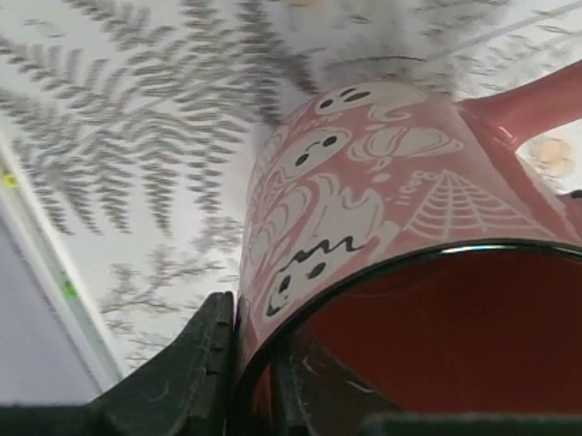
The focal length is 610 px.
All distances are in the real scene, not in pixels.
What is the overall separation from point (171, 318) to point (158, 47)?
12.3cm

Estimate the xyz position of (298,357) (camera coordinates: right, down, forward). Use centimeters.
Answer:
(0.1, 2.3, 9.8)

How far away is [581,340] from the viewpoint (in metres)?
0.133

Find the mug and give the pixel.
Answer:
(392,186)

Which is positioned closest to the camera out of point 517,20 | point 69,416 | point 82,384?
point 69,416

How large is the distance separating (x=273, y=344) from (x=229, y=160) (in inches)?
5.44

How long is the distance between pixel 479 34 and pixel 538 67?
23 mm

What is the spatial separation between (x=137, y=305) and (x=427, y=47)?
16.4 centimetres

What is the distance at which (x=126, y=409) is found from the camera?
0.243 ft

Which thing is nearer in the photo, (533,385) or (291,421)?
(291,421)

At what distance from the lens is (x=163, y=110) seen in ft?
0.732

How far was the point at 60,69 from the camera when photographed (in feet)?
0.714

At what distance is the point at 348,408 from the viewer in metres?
0.078

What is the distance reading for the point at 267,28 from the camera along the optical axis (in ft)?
0.676

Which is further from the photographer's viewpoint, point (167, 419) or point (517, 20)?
point (517, 20)

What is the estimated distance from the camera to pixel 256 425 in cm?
10.9

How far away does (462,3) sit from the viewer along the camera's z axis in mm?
198

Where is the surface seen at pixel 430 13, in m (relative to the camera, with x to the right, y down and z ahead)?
(0.045, -0.066, 0.200)
